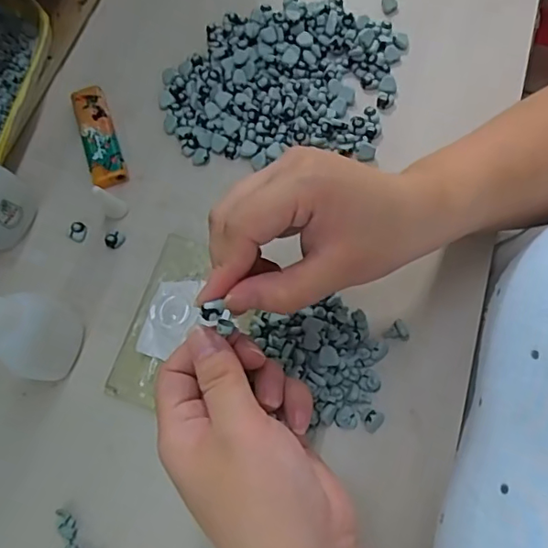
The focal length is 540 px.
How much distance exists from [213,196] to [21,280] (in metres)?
0.14

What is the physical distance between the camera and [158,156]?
0.38 m

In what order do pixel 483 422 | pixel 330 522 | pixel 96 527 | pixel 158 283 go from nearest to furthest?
1. pixel 330 522
2. pixel 483 422
3. pixel 96 527
4. pixel 158 283

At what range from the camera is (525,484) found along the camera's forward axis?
9.00 inches

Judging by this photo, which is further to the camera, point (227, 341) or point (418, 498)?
point (418, 498)

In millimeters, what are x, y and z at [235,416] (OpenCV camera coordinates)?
(-16, 58, 221)

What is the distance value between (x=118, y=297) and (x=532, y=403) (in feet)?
0.79

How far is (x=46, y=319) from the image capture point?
0.945 feet

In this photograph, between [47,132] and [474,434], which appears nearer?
[474,434]

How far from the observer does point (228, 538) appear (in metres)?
0.21

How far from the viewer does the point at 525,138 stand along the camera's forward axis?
286mm

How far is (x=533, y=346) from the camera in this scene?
0.25 metres

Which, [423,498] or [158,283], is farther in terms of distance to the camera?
[158,283]

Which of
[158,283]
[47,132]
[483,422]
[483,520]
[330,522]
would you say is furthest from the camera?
[47,132]

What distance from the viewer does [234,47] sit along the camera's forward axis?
1.306 feet

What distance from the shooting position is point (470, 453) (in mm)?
267

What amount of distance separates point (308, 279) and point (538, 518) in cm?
13.4

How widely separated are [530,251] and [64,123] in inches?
12.50

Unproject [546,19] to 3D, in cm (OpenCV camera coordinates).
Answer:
(60.7, -56.6, 120.5)

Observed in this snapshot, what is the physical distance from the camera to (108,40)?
407mm

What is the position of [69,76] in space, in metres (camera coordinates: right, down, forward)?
(-0.149, -0.144, 0.395)

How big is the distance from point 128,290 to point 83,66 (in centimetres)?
17.7

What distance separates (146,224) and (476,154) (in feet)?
0.69
